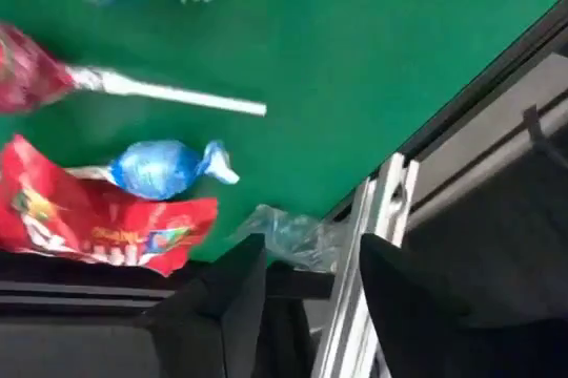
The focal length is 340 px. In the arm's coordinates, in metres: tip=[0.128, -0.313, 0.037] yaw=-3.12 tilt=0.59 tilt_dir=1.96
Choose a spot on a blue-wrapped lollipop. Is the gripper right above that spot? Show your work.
Blue-wrapped lollipop: at (163, 169)
Going straight down, the gripper lands at: (285, 154)
Error right in the picture ≈ -0.043 m
Error up in the picture ≈ 0.019 m, after correcting for the viewing angle (in raw pixels, the point is below the landing spot)
Picture right, in the arm's axes = (cos(yaw), sin(yaw)) = (cos(-3.12), sin(-3.12)) = (-1.000, -0.022)
Picture up, in the arm's axes = (-sin(yaw), cos(yaw)) = (0.022, -1.000)
Move = error right × picture right + error up × picture up = -0.043 × (-1.000, -0.022) + 0.019 × (0.022, -1.000) = (0.043, -0.018) m
Goal = tip + move = (0.128, -0.313) + (0.043, -0.018) = (0.171, -0.331) m
Length of the move = √(0.043² + (-0.018)²) = 0.047 m
Lined up (within 0.02 m)? 0.047 ≥ 0.02, so no
